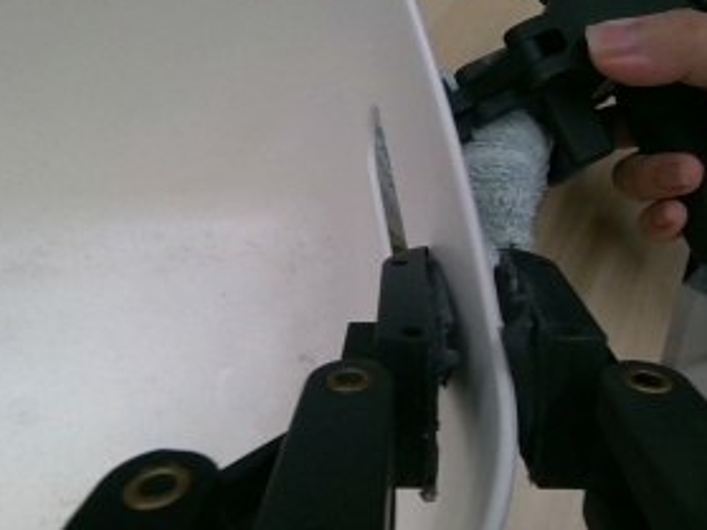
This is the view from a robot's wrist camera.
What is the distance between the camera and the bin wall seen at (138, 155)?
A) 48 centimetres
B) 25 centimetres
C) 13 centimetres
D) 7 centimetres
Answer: B
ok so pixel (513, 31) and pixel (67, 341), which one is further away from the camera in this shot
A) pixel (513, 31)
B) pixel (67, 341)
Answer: B
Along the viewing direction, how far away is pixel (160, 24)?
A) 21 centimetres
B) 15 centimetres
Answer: A
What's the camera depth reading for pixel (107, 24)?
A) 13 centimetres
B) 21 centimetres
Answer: B
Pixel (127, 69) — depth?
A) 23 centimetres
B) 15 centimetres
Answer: A
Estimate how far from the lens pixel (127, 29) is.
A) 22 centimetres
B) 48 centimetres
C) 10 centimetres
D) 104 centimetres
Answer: A
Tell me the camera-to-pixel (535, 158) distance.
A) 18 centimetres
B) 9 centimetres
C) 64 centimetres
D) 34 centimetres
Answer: A
